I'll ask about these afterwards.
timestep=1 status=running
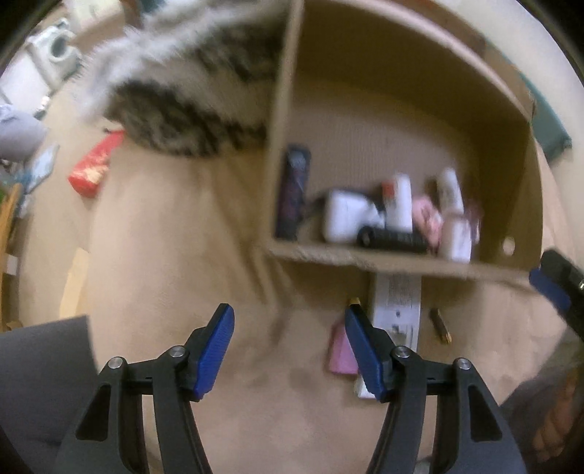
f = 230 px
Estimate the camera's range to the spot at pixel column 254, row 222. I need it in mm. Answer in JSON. {"estimate_mm": 181}
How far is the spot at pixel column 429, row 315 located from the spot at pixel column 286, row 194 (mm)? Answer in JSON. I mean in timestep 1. {"estimate_mm": 177}
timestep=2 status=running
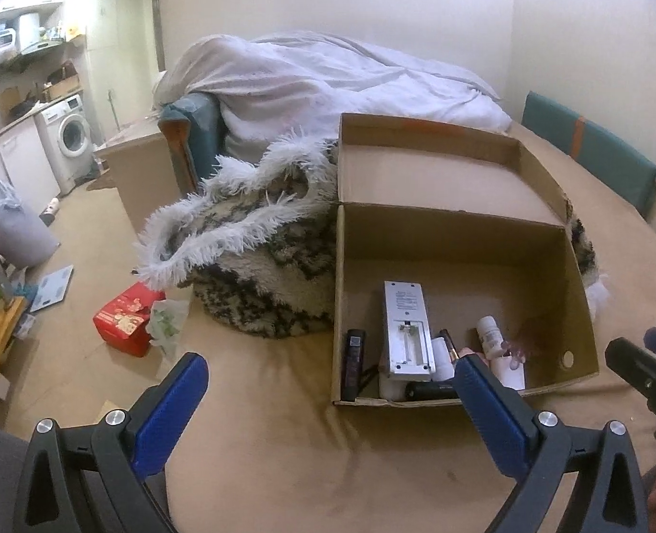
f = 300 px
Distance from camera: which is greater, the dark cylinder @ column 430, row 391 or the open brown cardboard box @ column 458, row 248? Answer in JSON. {"estimate": "open brown cardboard box"}
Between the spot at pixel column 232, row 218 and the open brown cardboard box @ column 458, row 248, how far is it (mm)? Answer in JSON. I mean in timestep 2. {"estimate_mm": 283}
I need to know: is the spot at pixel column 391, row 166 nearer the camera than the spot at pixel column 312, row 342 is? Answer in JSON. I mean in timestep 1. {"estimate": false}
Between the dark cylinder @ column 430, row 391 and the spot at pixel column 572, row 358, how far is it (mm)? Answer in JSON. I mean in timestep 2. {"estimate_mm": 186}
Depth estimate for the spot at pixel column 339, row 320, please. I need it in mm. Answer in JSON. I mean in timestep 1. {"estimate_mm": 171}
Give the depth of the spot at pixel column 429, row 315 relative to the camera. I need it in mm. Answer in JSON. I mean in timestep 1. {"estimate_mm": 184}
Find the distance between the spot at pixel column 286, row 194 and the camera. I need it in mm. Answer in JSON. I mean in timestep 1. {"estimate_mm": 174}
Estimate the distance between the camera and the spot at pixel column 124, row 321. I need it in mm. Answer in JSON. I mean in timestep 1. {"estimate_mm": 146}
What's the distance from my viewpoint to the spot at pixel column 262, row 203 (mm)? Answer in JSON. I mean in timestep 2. {"estimate_mm": 352}
